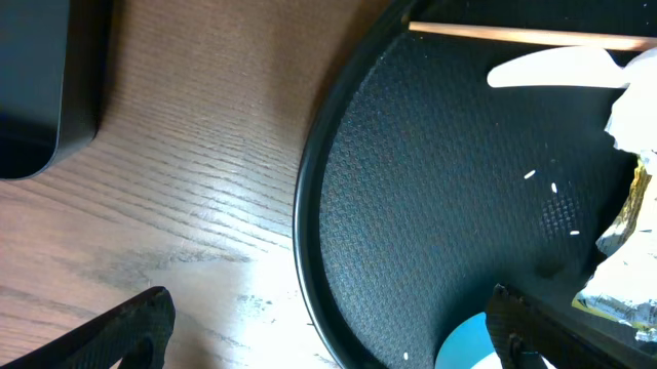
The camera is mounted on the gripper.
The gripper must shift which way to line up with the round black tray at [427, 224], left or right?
Right!

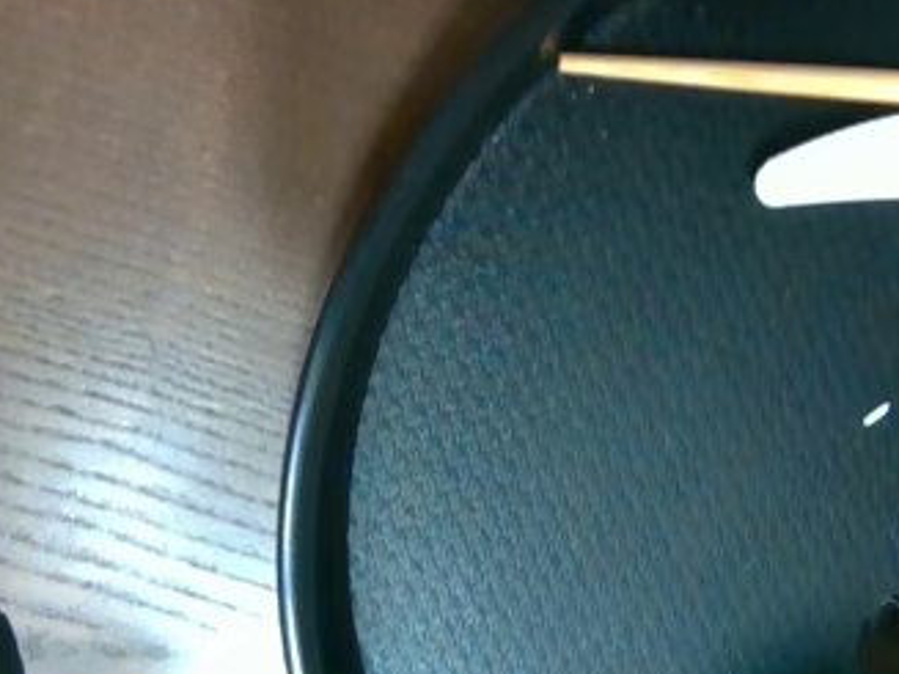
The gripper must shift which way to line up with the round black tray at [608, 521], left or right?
Right!

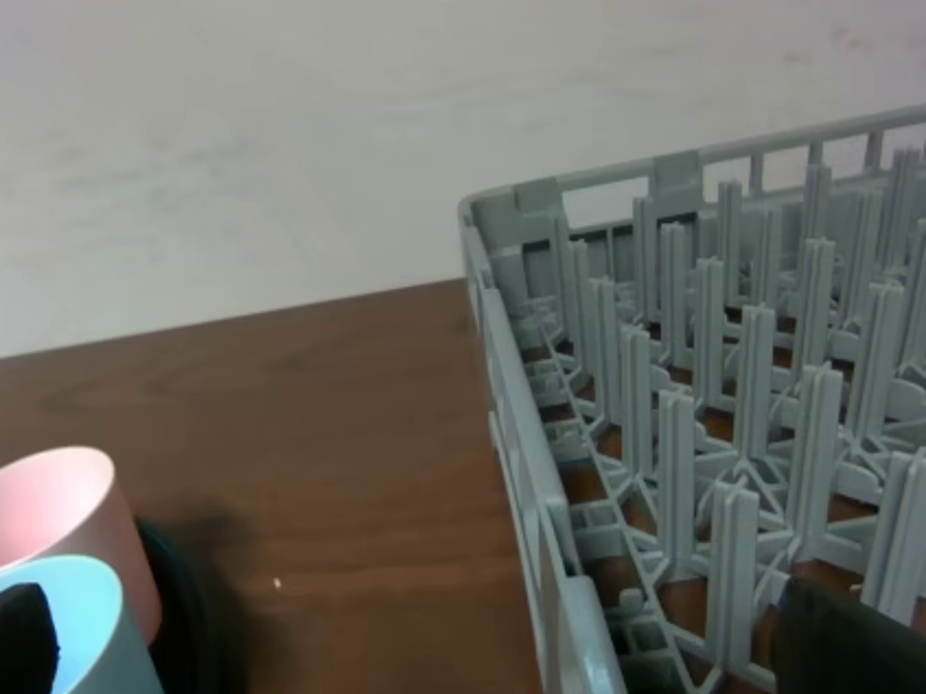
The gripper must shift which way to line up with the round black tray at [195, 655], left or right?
Left!

